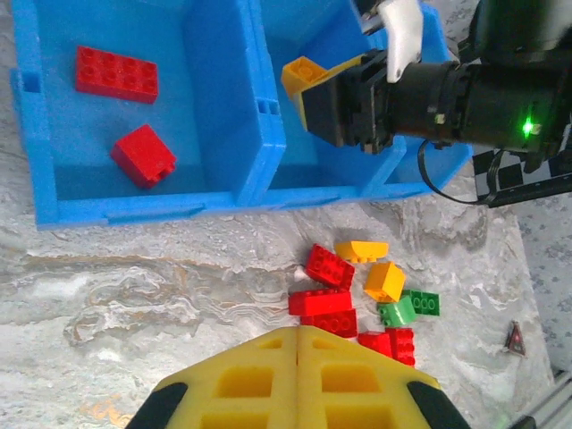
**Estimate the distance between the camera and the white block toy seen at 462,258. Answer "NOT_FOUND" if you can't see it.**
NOT_FOUND

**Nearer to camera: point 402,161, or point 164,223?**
point 164,223

